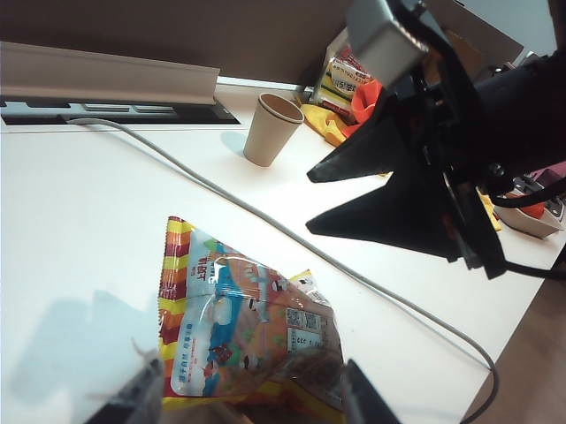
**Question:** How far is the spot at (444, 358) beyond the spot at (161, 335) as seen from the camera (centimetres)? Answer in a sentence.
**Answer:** The spot at (444, 358) is more remote from the camera than the spot at (161, 335) by 25.5 cm.

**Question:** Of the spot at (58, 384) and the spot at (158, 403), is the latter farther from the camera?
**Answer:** no

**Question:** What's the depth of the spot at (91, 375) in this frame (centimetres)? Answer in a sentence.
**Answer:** In camera coordinates, the spot at (91, 375) has a depth of 31.1 cm.

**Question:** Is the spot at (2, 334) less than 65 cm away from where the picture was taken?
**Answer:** yes

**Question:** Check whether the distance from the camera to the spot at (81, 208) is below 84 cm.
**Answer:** yes

